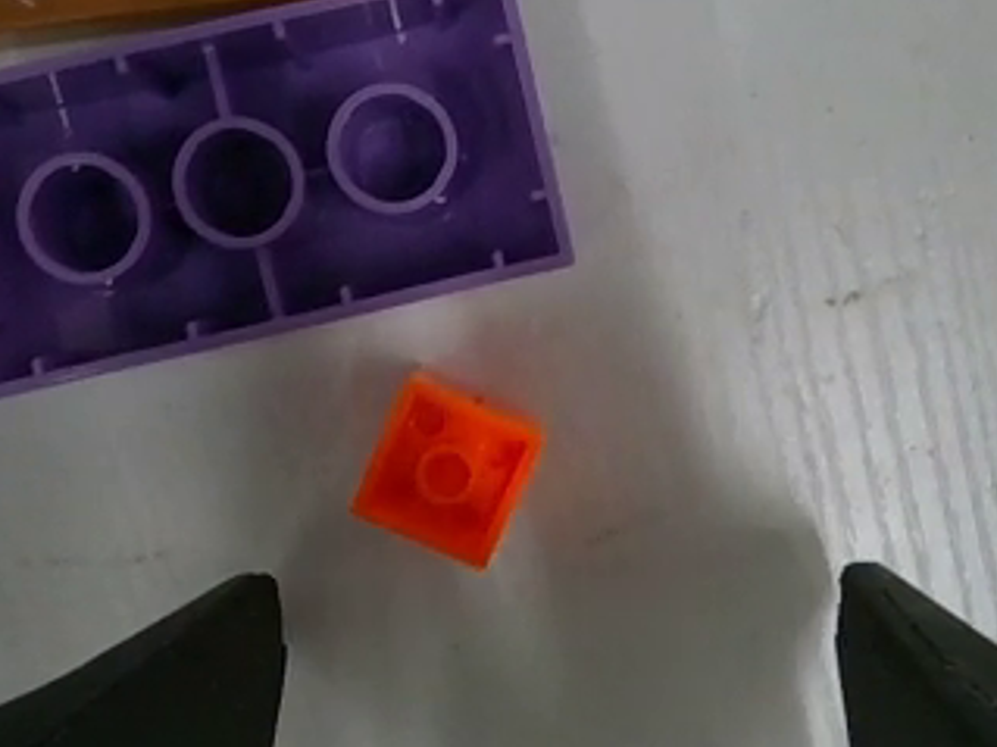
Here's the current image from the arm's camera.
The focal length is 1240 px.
Prompt: How wide is the small orange lego seen at (454, 457), for grasping purposes? Reply in plain English.
Response: The small orange lego seen at (454, 457) is approximately 1.6 centimetres in width.

Prompt: Work out how far the purple brick seen at (254, 176) is from the camera's viewpoint. Reply in plain English.
Response: The depth of the purple brick seen at (254, 176) is 12.9 centimetres.

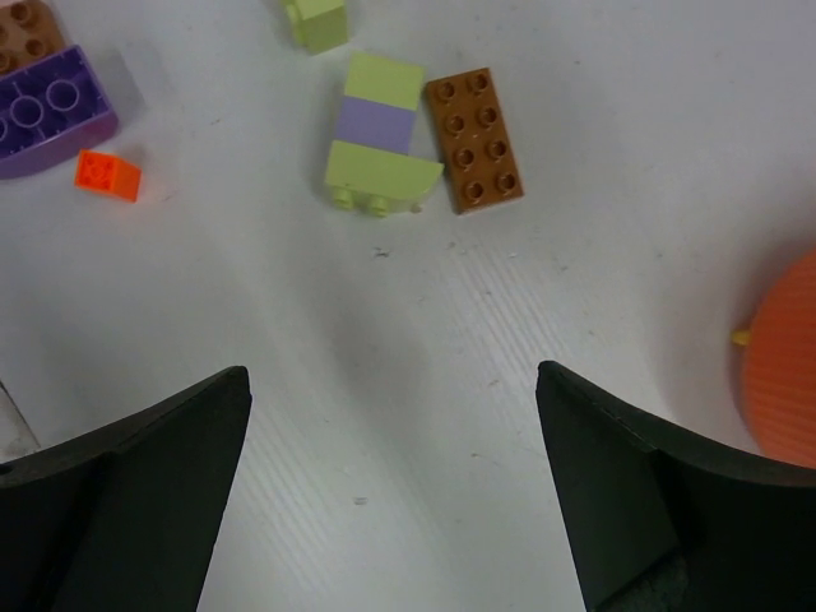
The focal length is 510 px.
Prompt: How wide is the purple brick seen at (370, 124), for grasping purposes? Reply in plain English.
Response: The purple brick seen at (370, 124) is approximately 1.8 centimetres in width.

Prompt: Work out how far the purple brick seen at (370, 124) is from the camera's viewpoint. Reply in plain English.
Response: The depth of the purple brick seen at (370, 124) is 21.1 centimetres.

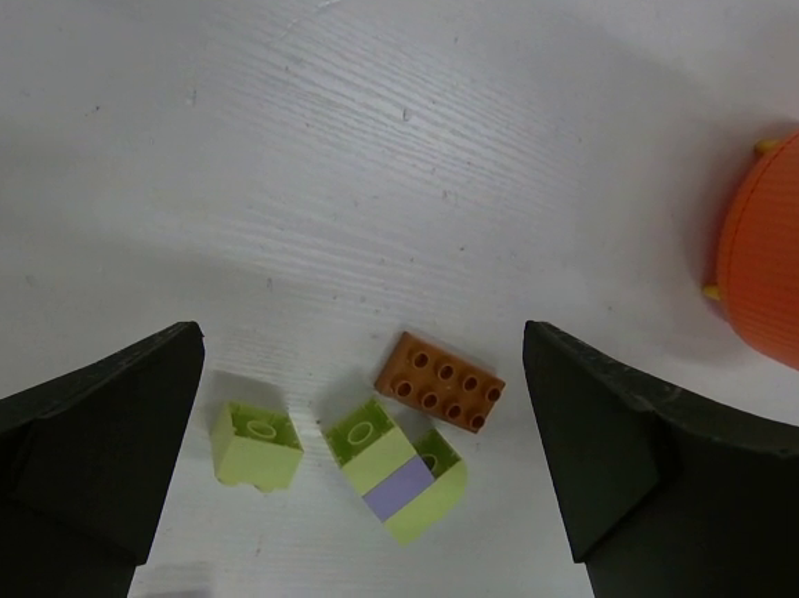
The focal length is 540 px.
Prompt: Work out how far the small pale yellow-green plastic brick seen at (257, 449) is from the camera's viewpoint. Reply in plain English.
Response: The depth of the small pale yellow-green plastic brick seen at (257, 449) is 21.7 centimetres.

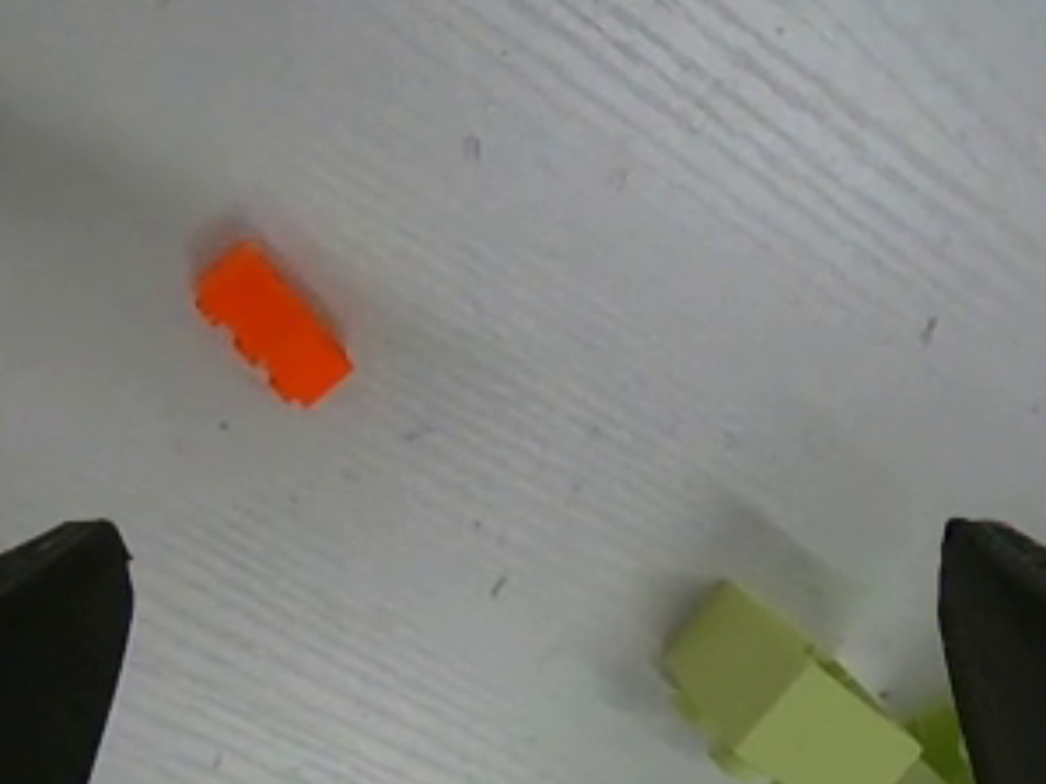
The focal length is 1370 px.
Prompt: Work out how far the small orange lego seen at (243, 292) is from the camera's viewpoint. Reply in plain English.
Response: The depth of the small orange lego seen at (243, 292) is 19.6 centimetres.

